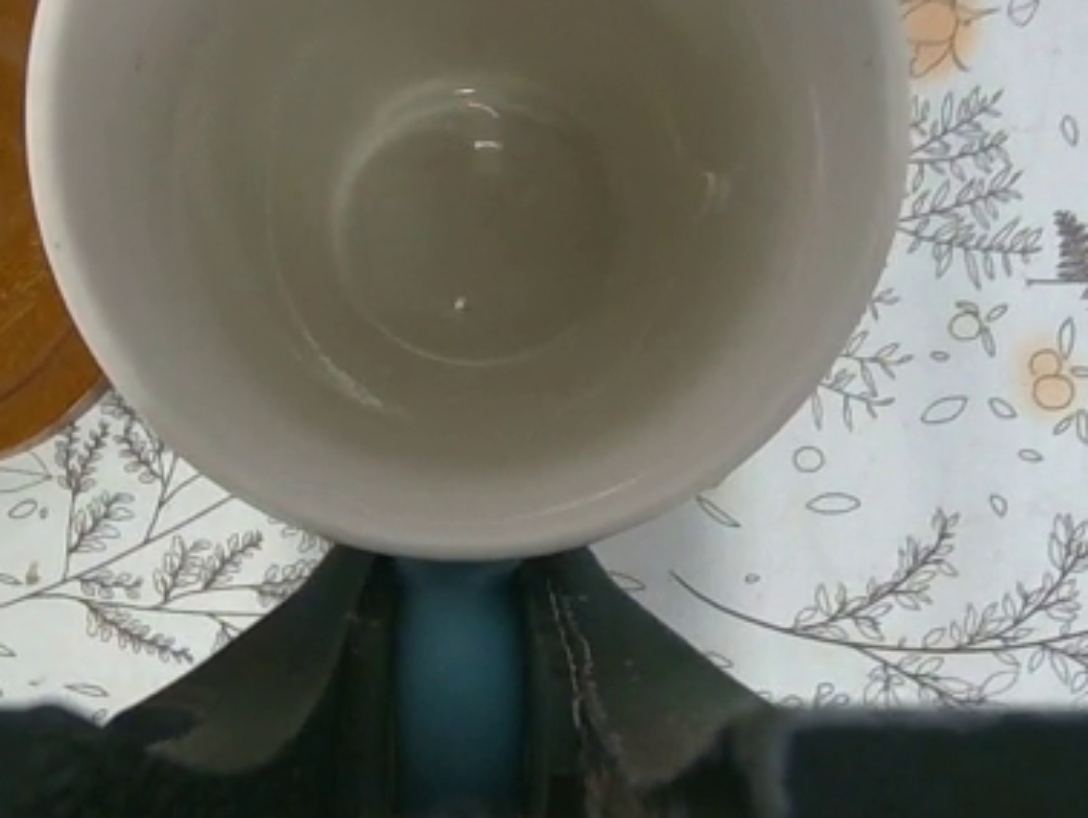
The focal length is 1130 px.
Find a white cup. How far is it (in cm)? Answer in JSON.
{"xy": [464, 102], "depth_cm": 15.4}
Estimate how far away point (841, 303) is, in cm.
10.2
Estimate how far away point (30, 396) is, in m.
0.237
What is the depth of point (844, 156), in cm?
10.5
